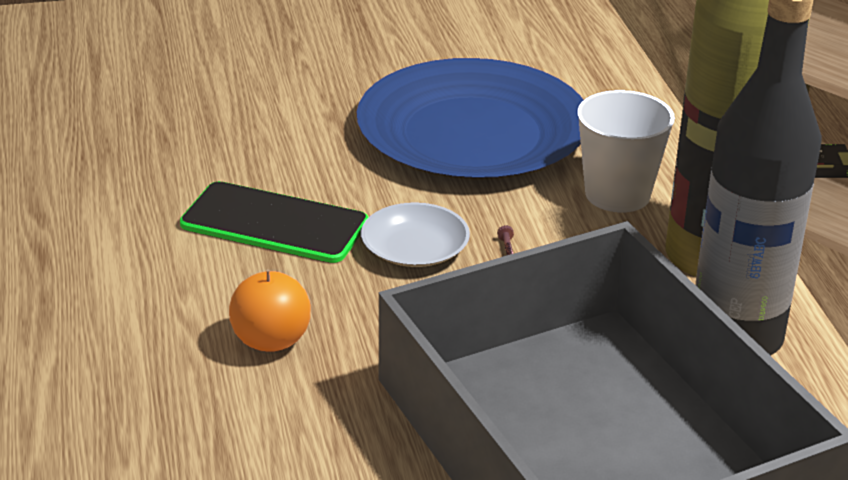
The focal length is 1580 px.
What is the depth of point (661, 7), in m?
3.218
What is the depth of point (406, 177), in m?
1.456
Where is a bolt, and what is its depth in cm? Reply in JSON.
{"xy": [506, 237], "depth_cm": 136.1}
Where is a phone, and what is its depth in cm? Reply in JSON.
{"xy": [274, 221], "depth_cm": 137.9}
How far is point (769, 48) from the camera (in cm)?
111.9
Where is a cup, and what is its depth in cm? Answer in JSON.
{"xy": [622, 160], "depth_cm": 137.2}
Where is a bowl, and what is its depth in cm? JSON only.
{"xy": [415, 234], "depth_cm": 137.3}
